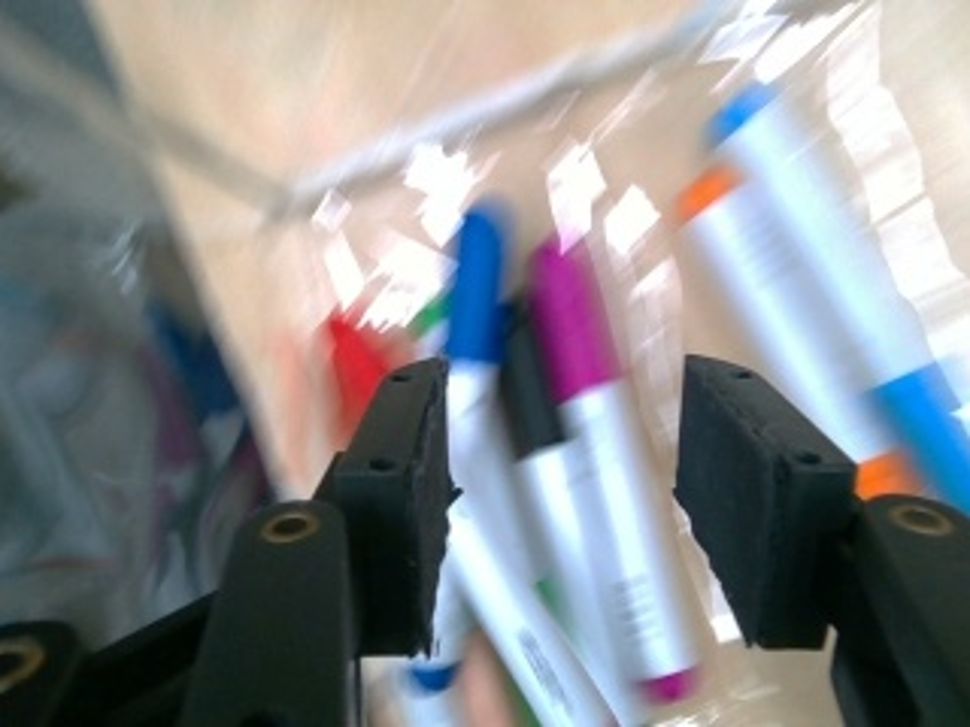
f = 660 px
| the magenta-capped marker seen at (568, 316) width, estimated | 20 mm |
| distance camera to the magenta-capped marker seen at (568, 316) | 189 mm |
| length estimate for the magenta-capped marker seen at (568, 316) | 45 mm |
